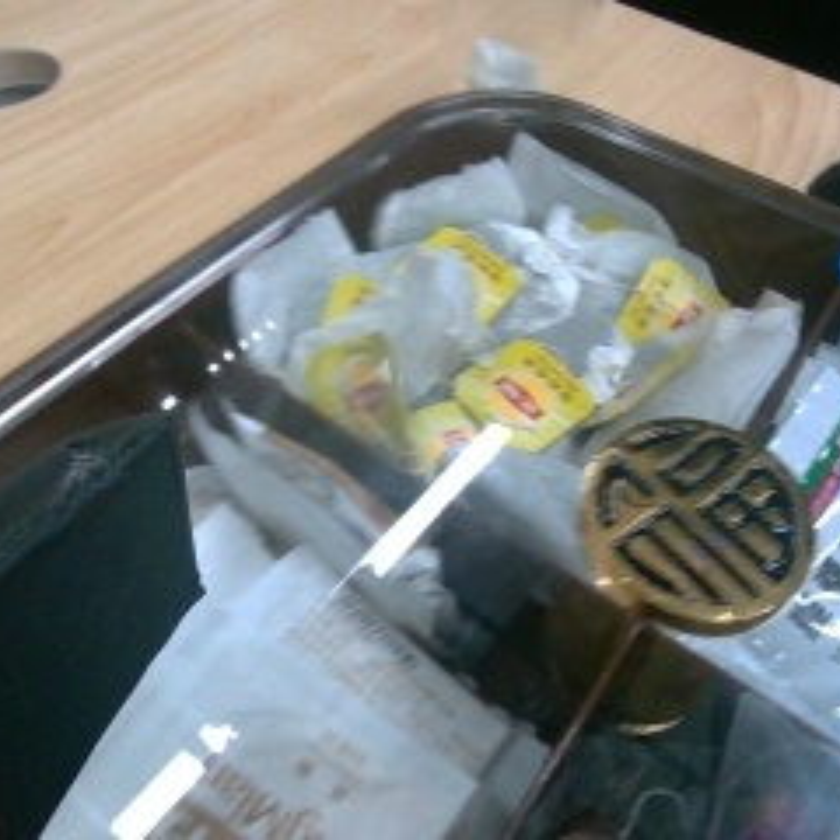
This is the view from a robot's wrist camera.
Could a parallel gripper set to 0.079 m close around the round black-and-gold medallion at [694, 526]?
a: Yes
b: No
a
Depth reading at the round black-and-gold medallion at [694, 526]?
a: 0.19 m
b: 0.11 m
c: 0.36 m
b
